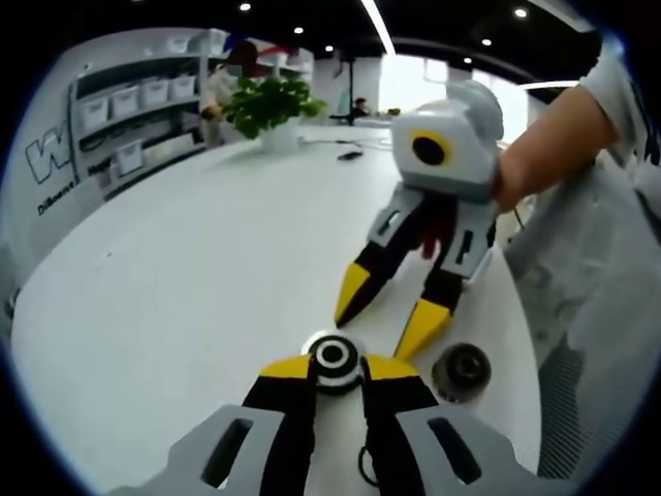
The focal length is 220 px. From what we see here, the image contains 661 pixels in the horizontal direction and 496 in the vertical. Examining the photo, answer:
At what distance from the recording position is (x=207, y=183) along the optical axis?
0.466m

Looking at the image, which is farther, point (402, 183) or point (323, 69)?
point (323, 69)

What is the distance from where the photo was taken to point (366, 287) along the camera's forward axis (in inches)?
6.31

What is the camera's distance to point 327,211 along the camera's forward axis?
31.7 centimetres

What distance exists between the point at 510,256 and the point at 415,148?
0.759 ft

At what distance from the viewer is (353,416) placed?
0.107m

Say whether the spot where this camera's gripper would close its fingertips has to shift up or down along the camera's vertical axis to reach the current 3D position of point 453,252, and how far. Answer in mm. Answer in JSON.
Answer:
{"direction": "up", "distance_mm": 59}

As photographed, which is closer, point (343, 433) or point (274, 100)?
point (343, 433)

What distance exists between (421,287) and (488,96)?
0.571ft

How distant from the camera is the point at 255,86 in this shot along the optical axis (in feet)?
1.839

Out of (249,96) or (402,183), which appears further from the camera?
(249,96)

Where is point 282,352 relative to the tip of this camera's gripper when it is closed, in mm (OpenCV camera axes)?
(-42, 13, 28)

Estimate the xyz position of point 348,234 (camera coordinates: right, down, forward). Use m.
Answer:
(0.016, -0.024, 0.269)

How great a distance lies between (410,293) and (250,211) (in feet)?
0.863

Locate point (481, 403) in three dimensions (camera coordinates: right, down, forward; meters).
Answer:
(0.103, 0.105, 0.101)

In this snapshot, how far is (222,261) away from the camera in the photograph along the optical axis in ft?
0.735

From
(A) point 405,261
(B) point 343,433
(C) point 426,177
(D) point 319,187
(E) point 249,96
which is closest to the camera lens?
(B) point 343,433

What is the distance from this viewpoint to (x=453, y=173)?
125 millimetres

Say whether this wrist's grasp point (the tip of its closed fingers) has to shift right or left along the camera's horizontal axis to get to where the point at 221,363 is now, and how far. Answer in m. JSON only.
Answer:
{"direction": "left", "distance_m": 0.087}

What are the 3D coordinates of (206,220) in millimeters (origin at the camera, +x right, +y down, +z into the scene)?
(-206, -53, 304)

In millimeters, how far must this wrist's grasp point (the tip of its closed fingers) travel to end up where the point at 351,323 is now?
51

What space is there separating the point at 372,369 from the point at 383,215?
0.419 feet

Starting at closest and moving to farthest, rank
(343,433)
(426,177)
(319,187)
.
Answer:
(343,433)
(426,177)
(319,187)

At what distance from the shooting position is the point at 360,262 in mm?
169

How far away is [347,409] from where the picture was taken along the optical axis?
0.365 ft

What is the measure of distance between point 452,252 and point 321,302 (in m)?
0.112

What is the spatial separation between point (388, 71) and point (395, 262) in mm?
5128
